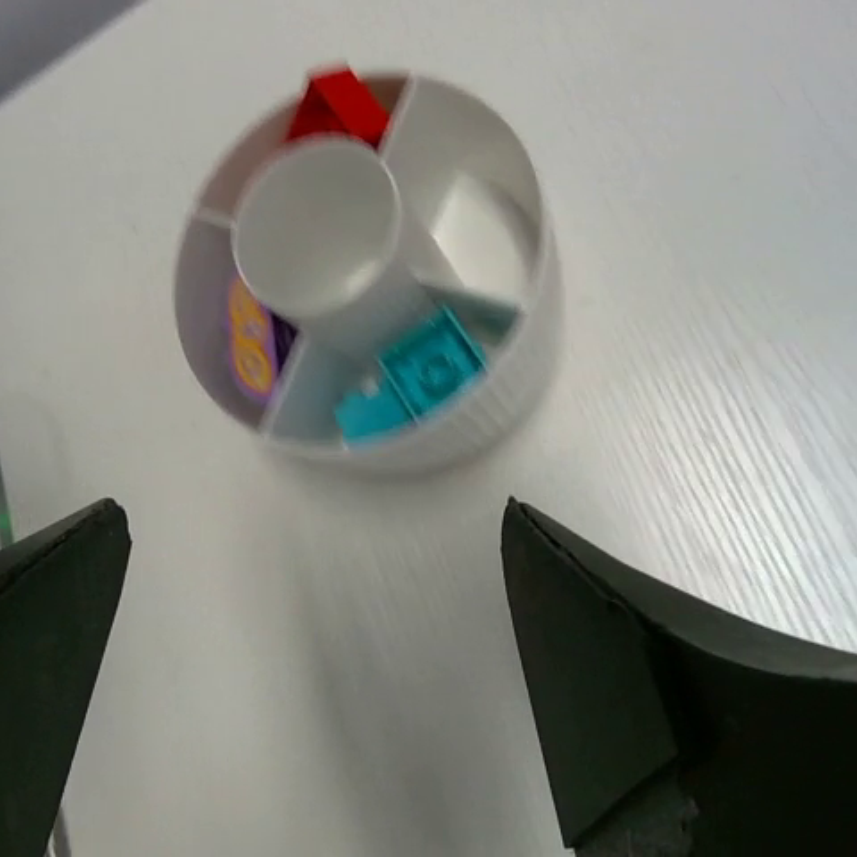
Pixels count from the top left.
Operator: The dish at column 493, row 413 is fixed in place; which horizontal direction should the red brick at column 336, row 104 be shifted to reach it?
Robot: Right.
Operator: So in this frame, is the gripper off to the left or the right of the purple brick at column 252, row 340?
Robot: Right.
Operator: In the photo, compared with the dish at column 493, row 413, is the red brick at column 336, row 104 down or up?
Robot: Up.
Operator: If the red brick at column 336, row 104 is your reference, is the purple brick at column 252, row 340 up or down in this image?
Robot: Down.
